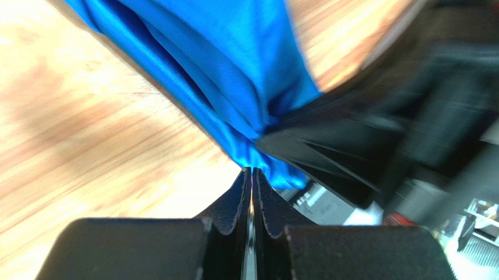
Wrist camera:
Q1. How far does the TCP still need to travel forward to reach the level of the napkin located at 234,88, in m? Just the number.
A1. 0.023

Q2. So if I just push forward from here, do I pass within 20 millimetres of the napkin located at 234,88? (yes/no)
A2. No

